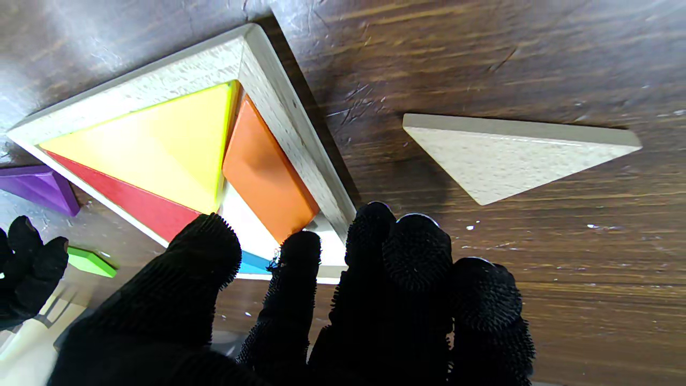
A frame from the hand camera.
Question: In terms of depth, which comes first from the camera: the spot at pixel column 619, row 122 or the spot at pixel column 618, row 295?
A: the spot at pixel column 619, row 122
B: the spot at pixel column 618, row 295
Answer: A: the spot at pixel column 619, row 122

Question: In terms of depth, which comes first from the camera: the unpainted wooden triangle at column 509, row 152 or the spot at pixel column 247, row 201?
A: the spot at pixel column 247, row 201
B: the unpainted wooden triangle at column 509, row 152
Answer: B: the unpainted wooden triangle at column 509, row 152

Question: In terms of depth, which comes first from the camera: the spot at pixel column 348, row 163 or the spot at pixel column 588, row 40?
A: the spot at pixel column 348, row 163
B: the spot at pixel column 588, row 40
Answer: B: the spot at pixel column 588, row 40

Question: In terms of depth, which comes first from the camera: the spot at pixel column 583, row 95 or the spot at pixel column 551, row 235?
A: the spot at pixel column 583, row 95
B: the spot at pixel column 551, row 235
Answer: A: the spot at pixel column 583, row 95

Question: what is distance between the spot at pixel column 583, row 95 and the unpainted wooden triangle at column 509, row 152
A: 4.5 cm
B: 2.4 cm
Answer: B: 2.4 cm

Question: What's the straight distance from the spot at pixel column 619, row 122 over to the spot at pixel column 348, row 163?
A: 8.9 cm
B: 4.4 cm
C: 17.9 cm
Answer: A: 8.9 cm

